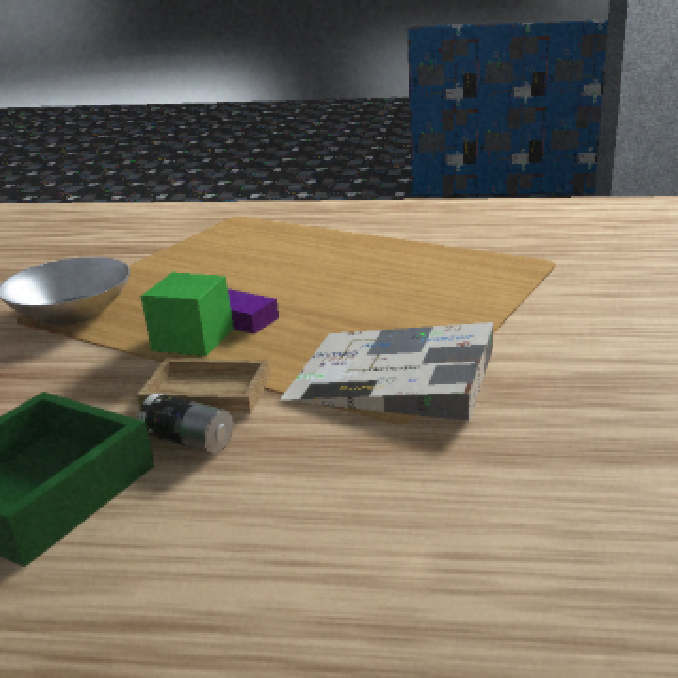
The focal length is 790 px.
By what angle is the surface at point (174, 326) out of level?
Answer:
Approximately 90°.
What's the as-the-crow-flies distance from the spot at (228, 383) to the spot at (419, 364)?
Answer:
Approximately 5 inches.
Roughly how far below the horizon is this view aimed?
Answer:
Approximately 26°.
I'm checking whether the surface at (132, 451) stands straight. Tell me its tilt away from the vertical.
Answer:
Approximately 0°.
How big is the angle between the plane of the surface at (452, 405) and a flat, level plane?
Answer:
Approximately 90°.
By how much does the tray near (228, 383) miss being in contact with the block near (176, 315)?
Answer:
Approximately 1 inch.
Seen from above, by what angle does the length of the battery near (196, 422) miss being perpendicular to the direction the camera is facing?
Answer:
Approximately 30°.
